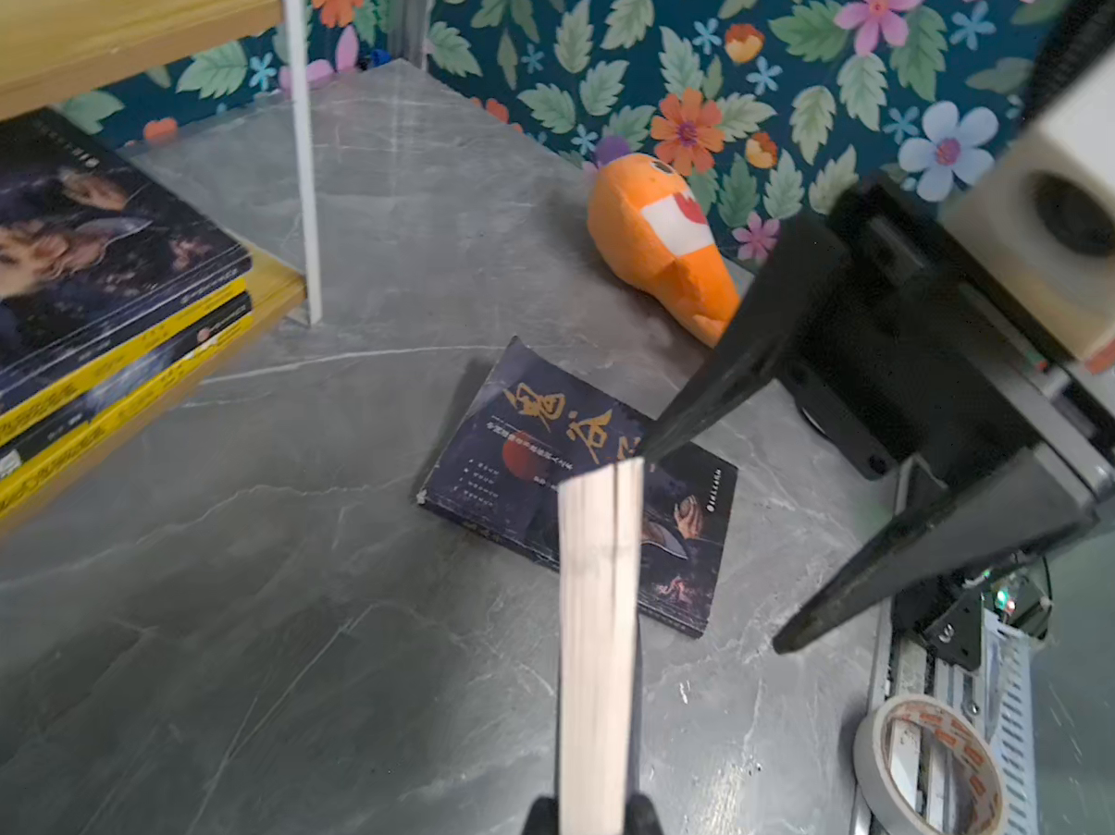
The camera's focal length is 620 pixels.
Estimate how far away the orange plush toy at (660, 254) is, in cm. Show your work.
Actual size: about 9.2 cm
Edges: (620, 278), (708, 226)
Size in the image = sqrt((708 - 620)^2 + (278 - 226)^2) = 102 px
Depth = focal length * actual size / size in the image = 620 * 9.2 / 102 = 55.9 cm
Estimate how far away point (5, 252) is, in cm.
30.9
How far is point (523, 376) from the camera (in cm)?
47.8
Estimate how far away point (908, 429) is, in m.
0.20
